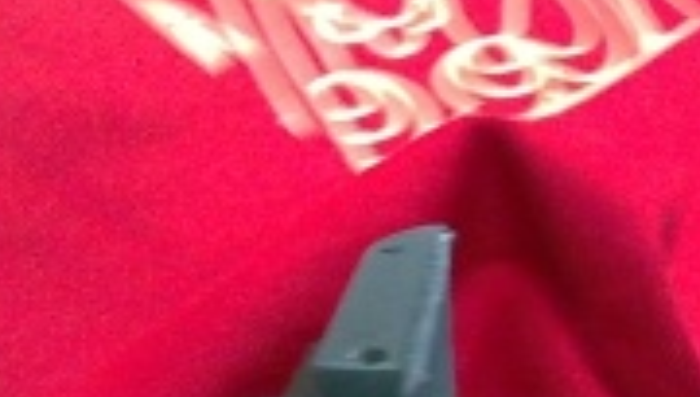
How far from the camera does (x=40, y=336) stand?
0.467 ft

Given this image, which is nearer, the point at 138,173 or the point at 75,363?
the point at 75,363

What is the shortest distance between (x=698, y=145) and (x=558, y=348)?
2.92 inches

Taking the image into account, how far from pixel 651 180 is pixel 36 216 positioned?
0.122 meters

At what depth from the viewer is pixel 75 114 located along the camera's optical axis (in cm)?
16.8

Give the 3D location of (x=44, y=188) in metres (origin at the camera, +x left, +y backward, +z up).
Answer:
(0.051, -0.157, 0.001)

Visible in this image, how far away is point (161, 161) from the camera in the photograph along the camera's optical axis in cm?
16.6

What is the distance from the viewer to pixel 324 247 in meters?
0.140

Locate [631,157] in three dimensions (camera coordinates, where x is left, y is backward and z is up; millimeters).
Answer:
(-64, -186, 10)

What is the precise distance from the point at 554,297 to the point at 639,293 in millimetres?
17

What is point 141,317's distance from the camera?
0.474 ft

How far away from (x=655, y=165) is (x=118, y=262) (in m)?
0.115

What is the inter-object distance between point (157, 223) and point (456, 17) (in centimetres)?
8.8

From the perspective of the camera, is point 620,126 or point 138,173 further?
point 620,126

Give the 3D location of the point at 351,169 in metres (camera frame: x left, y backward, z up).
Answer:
(-0.001, -0.173, 0.006)

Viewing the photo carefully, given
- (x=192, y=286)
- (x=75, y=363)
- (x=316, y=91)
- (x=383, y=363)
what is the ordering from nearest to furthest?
(x=383, y=363) → (x=75, y=363) → (x=192, y=286) → (x=316, y=91)

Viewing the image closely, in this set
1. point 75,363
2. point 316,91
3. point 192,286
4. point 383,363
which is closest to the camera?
point 383,363

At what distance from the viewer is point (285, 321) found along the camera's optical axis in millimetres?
129

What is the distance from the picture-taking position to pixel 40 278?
5.76 inches

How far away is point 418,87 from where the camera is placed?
0.189m

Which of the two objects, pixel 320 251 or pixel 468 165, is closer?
pixel 320 251

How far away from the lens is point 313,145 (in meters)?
0.175

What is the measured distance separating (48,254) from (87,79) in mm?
40
